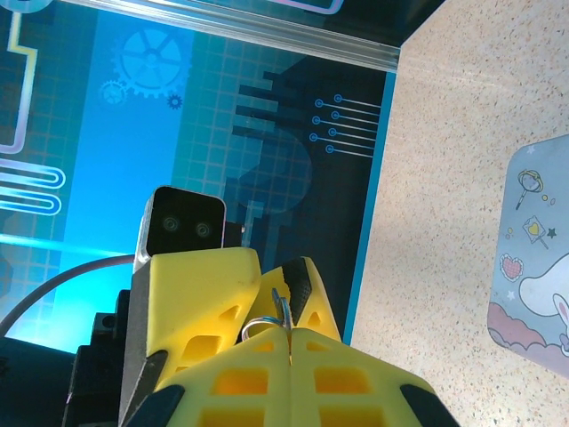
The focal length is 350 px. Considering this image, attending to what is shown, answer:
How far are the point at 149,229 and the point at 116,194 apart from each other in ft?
1.93

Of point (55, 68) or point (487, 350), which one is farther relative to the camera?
point (55, 68)

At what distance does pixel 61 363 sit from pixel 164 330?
144mm

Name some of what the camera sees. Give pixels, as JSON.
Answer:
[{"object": "key", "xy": [278, 311]}]

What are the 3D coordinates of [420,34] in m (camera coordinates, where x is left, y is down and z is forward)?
(-0.232, -0.314, 0.593)

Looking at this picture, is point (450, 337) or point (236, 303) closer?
point (236, 303)

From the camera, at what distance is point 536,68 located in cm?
32.4

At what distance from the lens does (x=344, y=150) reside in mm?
754

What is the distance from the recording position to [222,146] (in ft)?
2.37

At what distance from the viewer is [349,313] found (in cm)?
74.8

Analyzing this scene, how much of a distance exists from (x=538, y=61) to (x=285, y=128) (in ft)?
1.57

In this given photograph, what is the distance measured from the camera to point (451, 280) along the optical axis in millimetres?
398

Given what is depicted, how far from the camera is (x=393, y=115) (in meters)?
0.66

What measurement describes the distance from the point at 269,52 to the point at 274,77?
0.178 feet

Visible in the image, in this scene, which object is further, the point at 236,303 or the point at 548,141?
the point at 548,141

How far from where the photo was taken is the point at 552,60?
1.006ft

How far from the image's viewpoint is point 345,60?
2.404 ft

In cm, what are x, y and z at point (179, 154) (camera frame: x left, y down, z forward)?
(21.8, -12.8, 71.2)
